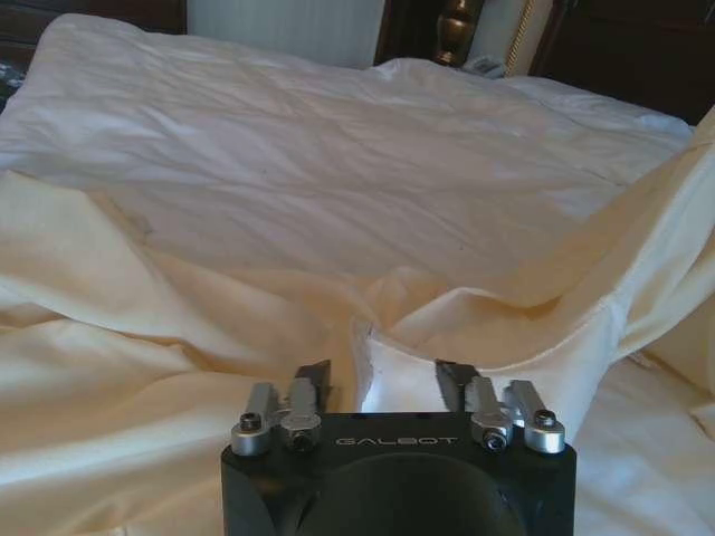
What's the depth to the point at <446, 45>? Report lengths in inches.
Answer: 99.9 inches or so.
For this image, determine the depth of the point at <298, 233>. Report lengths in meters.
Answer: 0.444 meters, roughly.
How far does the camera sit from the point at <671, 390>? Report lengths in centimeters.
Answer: I'd say 37.2 centimeters.
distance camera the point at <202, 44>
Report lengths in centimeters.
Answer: Looks like 136.5 centimeters.
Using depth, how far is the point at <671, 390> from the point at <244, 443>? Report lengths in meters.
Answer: 0.394 meters
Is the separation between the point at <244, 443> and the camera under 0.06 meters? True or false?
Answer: False.
